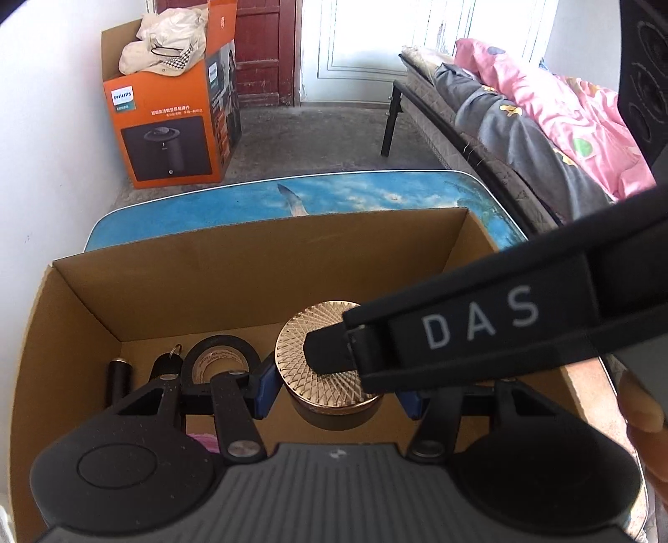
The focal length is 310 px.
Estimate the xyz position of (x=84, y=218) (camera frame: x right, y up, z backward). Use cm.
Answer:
(-93.2, 24.9, -85.4)

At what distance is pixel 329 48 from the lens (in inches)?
55.44

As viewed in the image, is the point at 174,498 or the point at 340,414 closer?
the point at 174,498

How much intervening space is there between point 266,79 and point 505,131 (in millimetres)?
1539

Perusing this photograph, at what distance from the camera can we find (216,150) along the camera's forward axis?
107.9 centimetres

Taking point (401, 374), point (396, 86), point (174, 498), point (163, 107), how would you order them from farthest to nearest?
point (396, 86), point (163, 107), point (401, 374), point (174, 498)

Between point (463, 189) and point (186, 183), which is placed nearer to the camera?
point (463, 189)

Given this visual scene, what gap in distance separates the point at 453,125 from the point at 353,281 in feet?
2.50

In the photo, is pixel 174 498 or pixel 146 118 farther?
pixel 146 118

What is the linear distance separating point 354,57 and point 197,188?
1.20 m

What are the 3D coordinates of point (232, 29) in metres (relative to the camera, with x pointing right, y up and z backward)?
(-0.438, 1.080, -0.926)

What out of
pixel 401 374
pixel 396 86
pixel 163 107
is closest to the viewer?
pixel 401 374

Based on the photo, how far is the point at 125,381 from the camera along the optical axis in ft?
0.68

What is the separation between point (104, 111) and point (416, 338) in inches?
56.54

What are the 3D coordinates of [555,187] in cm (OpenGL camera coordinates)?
(37.4, 16.7, -41.7)

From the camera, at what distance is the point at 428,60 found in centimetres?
78.0

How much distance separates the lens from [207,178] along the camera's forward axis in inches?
45.37

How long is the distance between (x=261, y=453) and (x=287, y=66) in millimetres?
1935

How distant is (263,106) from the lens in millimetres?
1647

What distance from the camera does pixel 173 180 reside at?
44.67 inches

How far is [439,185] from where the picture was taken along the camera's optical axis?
434mm

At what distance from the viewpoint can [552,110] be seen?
52.3 cm

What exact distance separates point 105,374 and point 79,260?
103 mm
